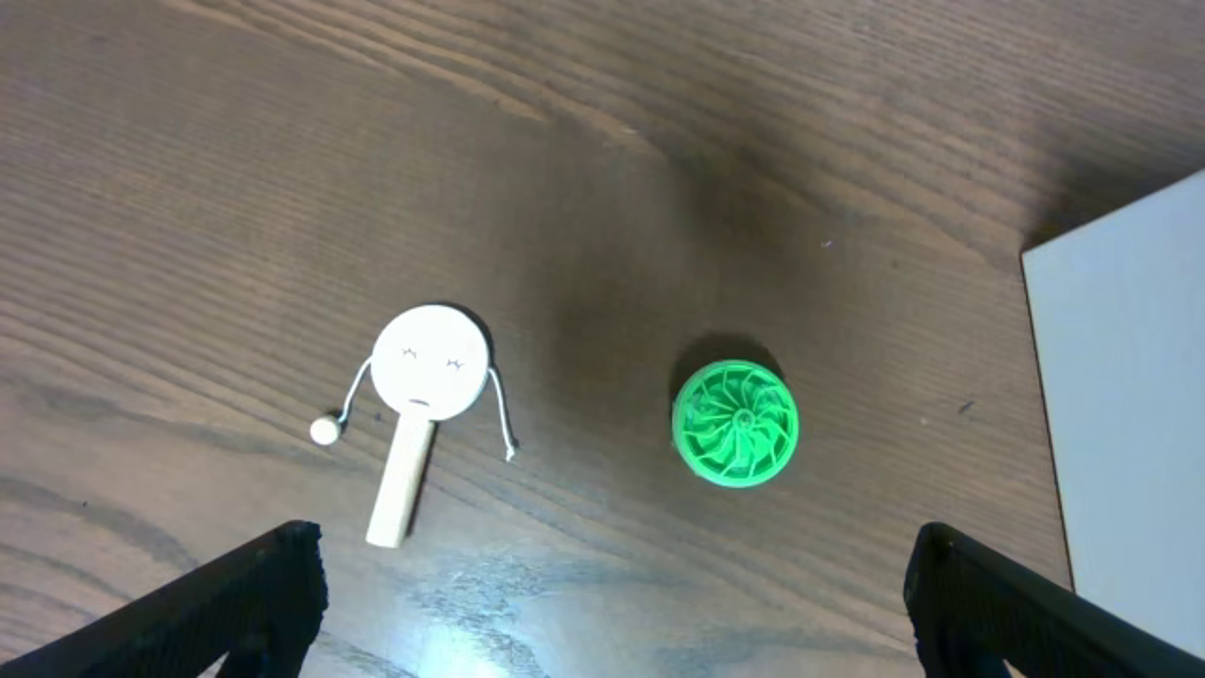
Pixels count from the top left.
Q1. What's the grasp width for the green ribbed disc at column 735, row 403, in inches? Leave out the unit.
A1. 2.0

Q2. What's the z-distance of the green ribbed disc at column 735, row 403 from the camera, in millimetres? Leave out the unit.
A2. 249

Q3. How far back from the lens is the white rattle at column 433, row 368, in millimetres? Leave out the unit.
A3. 264

